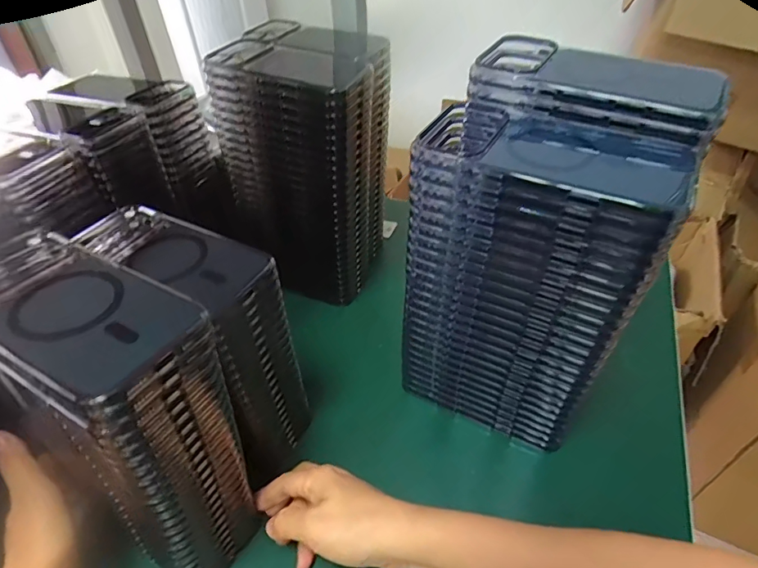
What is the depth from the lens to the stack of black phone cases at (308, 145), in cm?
54.1
